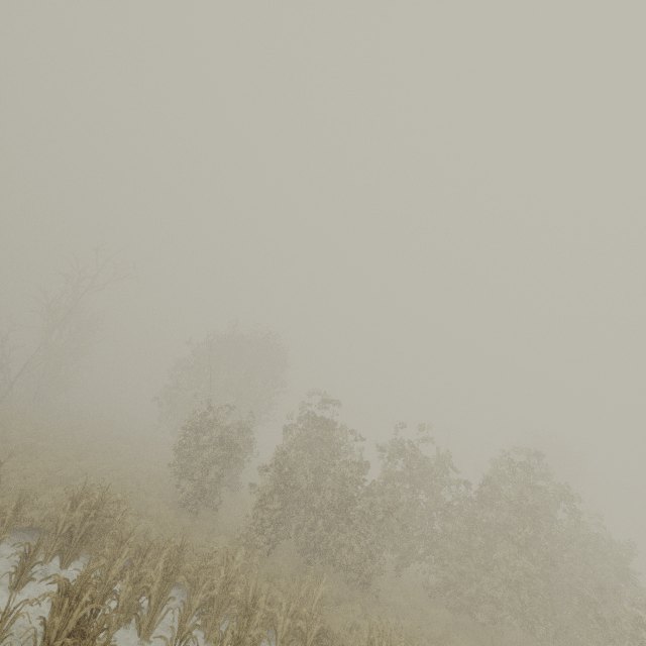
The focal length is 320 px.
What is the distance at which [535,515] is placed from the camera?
558 inches

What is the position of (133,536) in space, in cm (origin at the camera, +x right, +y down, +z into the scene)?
(-498, 562, 850)

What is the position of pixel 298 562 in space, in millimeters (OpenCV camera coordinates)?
(-1002, 9718, 13094)

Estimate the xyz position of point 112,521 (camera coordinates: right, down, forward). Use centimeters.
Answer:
(-606, 571, 930)

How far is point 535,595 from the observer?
12117 millimetres

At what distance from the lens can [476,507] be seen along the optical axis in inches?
542

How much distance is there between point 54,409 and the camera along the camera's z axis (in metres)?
29.4

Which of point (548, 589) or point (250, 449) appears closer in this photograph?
point (548, 589)

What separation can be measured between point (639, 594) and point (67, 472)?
82.7ft

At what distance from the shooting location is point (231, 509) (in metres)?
16.5

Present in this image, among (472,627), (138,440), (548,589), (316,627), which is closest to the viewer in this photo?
(316,627)

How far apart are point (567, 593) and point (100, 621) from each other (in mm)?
16565

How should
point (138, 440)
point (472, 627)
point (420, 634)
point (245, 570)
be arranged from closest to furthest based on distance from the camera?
1. point (245, 570)
2. point (420, 634)
3. point (472, 627)
4. point (138, 440)

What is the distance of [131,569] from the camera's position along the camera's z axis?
735cm

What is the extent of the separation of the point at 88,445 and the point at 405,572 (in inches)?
757

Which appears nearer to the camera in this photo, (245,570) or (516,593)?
(245,570)

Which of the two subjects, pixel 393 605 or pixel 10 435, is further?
pixel 10 435

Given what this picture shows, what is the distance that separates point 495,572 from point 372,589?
479 cm

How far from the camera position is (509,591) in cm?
1227

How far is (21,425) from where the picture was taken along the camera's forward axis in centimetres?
1948

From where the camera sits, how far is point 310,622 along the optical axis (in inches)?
295
